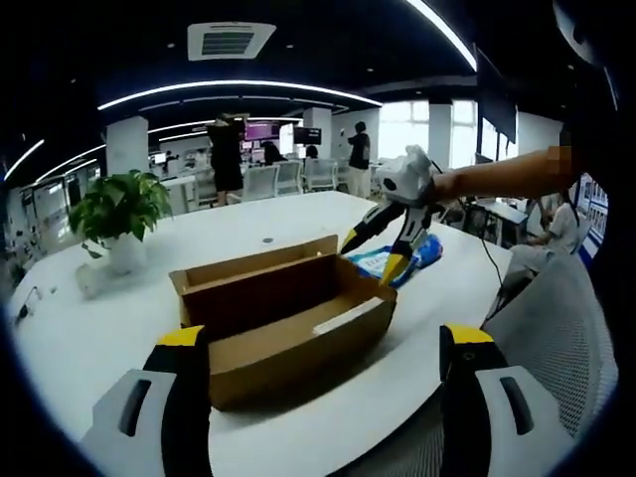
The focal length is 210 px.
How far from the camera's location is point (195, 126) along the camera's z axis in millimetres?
4874

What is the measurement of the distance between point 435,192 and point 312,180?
3305mm

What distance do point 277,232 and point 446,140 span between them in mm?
5139

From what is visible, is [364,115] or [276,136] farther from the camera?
[364,115]

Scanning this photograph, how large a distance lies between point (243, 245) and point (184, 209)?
8.998 ft

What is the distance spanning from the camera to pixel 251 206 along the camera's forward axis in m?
1.062

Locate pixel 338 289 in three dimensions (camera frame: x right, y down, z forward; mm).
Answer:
(25, 107, 409)

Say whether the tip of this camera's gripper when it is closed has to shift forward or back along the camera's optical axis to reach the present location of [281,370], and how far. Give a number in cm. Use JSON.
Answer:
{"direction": "forward", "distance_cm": 7.5}

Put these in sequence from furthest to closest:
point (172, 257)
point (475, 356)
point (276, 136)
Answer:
point (276, 136) → point (172, 257) → point (475, 356)

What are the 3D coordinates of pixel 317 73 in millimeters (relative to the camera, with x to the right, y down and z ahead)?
(-183, -3669, 3684)

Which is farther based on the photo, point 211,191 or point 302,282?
point 211,191

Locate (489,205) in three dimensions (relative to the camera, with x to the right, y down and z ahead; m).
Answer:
(0.799, -0.151, 0.788)

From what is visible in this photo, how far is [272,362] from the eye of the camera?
18.7 centimetres

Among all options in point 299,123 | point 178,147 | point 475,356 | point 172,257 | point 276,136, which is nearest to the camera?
point 475,356

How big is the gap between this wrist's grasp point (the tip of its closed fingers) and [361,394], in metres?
0.187

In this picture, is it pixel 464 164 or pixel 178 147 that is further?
pixel 178 147

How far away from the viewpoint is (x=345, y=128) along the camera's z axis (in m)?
6.452

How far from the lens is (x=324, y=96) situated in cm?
520.0

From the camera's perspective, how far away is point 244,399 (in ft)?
0.610

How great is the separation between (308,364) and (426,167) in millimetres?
306

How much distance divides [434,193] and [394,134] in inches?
234.81

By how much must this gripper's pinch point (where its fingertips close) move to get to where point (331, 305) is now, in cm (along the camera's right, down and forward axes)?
(1.3, 8.1, 25.8)

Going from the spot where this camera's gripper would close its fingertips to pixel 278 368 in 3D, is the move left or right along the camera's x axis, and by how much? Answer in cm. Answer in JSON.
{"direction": "left", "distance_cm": 4.9}

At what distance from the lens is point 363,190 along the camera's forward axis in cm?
423.7

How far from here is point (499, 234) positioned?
1573 millimetres

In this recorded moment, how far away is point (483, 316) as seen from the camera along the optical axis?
1.045ft

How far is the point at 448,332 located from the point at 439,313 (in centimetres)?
31.6
